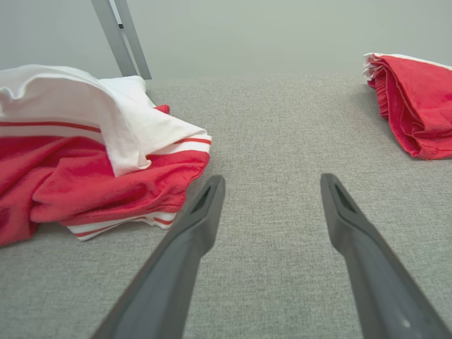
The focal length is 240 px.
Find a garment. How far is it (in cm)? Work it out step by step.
Position in the image: (77, 158)
Edge pixels: (65, 67), (86, 239)
Size in the image = sqrt((86 - 65)**2 + (239 - 67)**2) = 173 px
Real size ~ 11.6 cm
Distance = focal length * real size / size in the image = 240 * 11.6 / 173 = 16.1 cm
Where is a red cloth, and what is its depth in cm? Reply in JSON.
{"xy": [451, 118], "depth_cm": 22.1}
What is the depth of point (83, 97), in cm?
15.0
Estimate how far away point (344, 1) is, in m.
0.595
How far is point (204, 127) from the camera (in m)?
0.267
